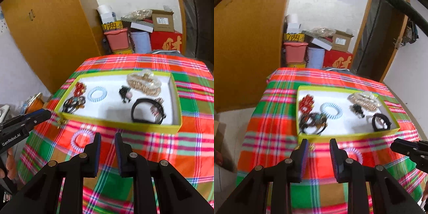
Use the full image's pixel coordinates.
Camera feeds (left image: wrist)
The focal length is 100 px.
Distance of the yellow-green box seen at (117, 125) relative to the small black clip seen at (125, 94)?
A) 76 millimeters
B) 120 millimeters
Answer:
A) 76 millimeters
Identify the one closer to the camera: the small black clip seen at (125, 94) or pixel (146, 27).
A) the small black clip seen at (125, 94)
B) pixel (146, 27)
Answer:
A) the small black clip seen at (125, 94)
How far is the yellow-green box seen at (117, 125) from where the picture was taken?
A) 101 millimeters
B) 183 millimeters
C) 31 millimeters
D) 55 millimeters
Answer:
B) 183 millimeters
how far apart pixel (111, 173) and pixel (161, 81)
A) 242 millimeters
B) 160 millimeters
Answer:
A) 242 millimeters
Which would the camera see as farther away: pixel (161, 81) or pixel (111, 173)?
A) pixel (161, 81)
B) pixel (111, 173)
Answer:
A) pixel (161, 81)
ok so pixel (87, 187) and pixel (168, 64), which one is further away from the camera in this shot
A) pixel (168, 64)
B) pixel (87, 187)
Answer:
A) pixel (168, 64)
